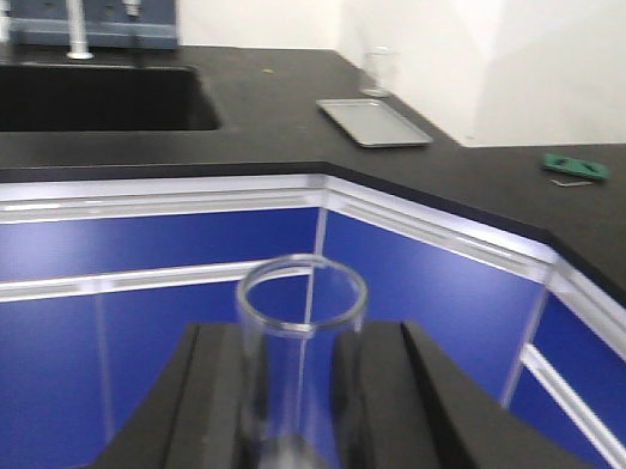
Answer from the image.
Weighing the point at (x=212, y=11) against the point at (x=6, y=341) for camera distance, the nearer is the point at (x=6, y=341).
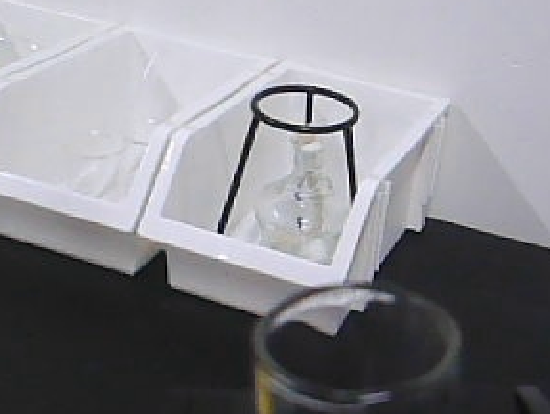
Weighing the point at (x=150, y=20) against the point at (x=549, y=345) for camera distance, the nearer is the point at (x=549, y=345).
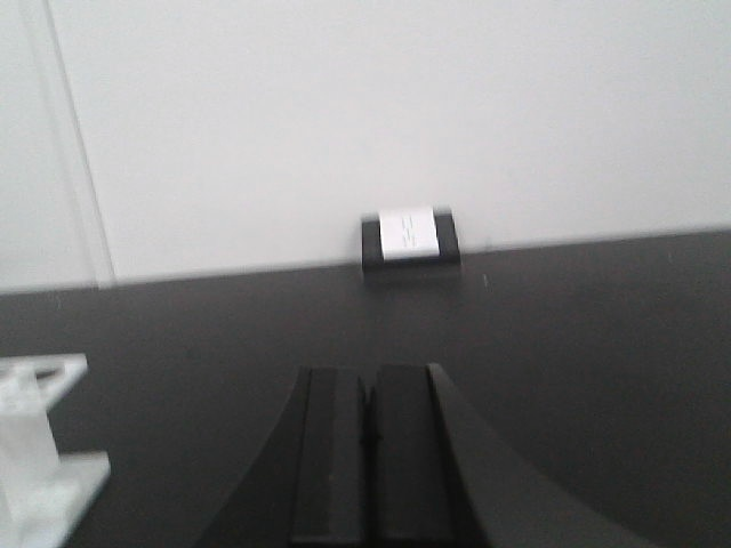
Weighing the point at (x=141, y=351) against the point at (x=258, y=496) for camera distance, the nearer is the point at (x=258, y=496).
